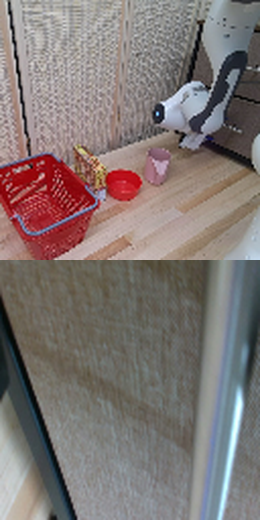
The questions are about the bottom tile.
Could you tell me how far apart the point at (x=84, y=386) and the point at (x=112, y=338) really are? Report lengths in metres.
0.028

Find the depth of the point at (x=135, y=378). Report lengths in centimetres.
9.9

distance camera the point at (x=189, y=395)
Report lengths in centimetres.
9.3

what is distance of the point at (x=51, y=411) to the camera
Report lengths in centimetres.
13.3

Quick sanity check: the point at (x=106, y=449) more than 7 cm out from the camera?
yep

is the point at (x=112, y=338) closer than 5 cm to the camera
nope

